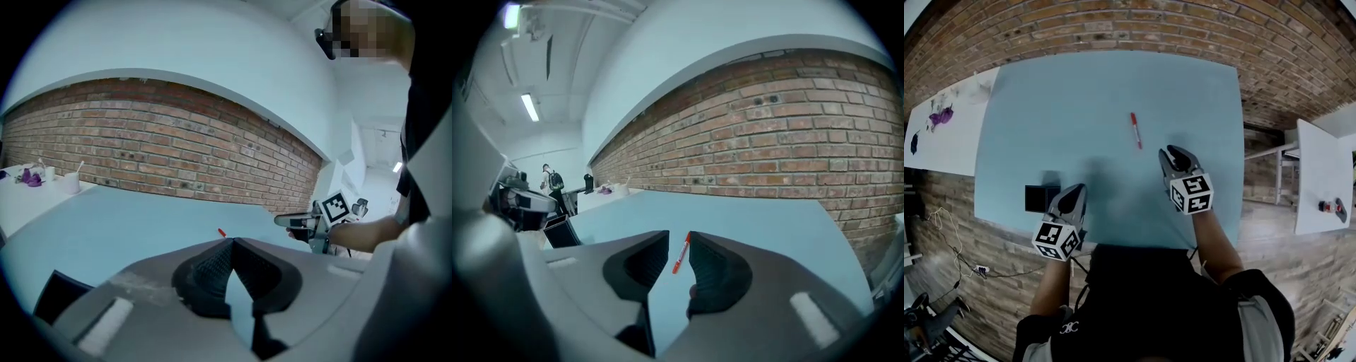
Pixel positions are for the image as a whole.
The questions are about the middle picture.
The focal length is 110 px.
In this picture, how far from the camera is the point at column 631, row 183 (centimeters)? Leave out the unit.
=> 113.9
Can you estimate how far the point at column 740, row 201 is from the marker located at column 681, row 256 (centimeters)? Leave out the unit.
=> 34.8
What is the depth value of the point at column 639, row 133 (centimeters)? Leave out the unit.
=> 85.2
How much more distant than the marker located at column 681, row 256 is the point at column 713, row 200 (centimeters)? Leave out the unit.
=> 28.3
